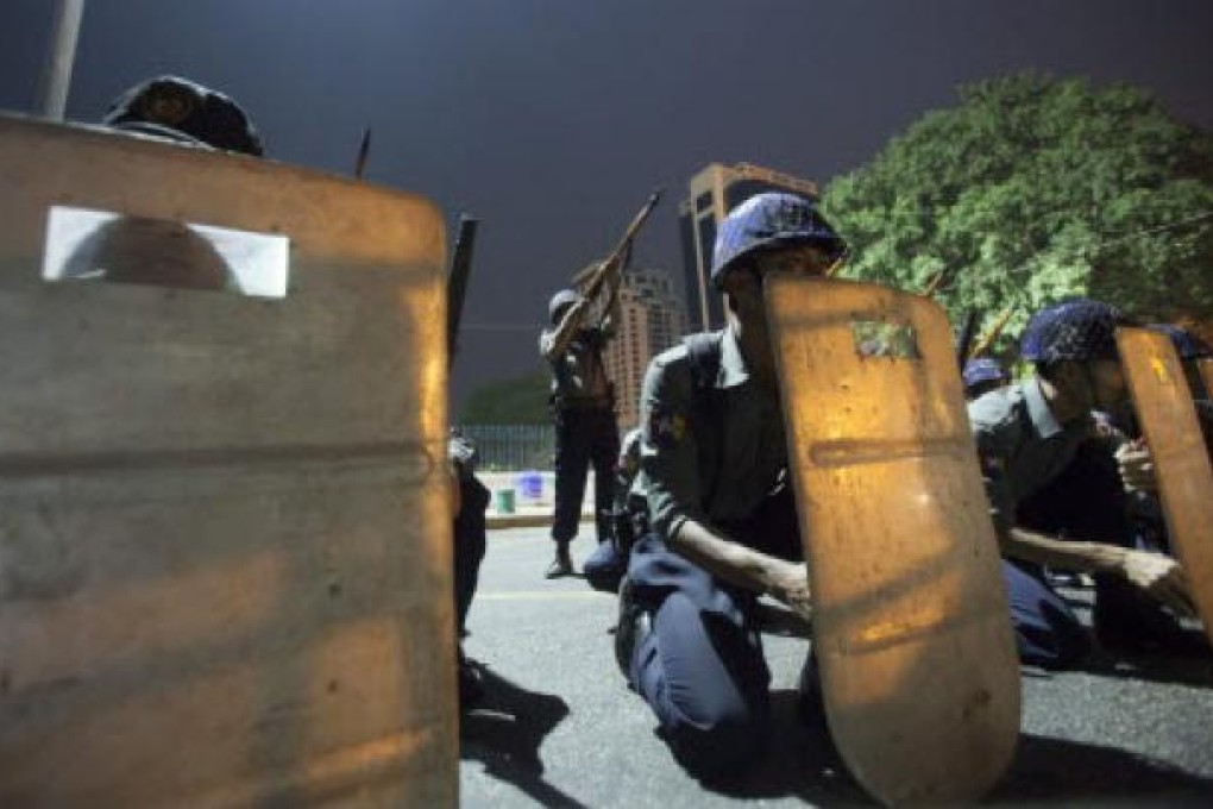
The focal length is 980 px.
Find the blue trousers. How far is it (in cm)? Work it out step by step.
Pixel: (706, 646)
Edges: (699, 772), (726, 527)
Apparent size = √((726 − 699)² + (772 − 527)²) = 246 px
True size ≈ 46.3 cm
Distance from the camera = focal length × true size / apparent size = 980 × 46.3 / 246 = 184.4 cm
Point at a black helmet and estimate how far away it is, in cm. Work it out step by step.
Pixel: (184, 115)
Edges: (114, 101), (259, 136)
Apparent size = √((259 − 114)² + (136 − 101)²) = 149 px
True size ≈ 26.0 cm
Distance from the camera = focal length × true size / apparent size = 980 × 26.0 / 149 = 171.0 cm
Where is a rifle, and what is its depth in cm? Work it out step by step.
Pixel: (459, 281)
Edges: (447, 362), (467, 214)
Apparent size = √((467 − 447)² + (362 − 214)²) = 149 px
True size ≈ 28.7 cm
Distance from the camera = focal length × true size / apparent size = 980 × 28.7 / 149 = 188.8 cm
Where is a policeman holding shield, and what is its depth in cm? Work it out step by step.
Pixel: (718, 503)
Edges: (689, 765), (756, 198)
Apparent size = √((756 − 689)² + (765 − 198)²) = 571 px
True size ≈ 112.4 cm
Distance from the camera = focal length × true size / apparent size = 980 × 112.4 / 571 = 192.9 cm
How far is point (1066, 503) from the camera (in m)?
2.624
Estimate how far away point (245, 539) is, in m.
1.104
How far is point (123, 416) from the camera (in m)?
1.062
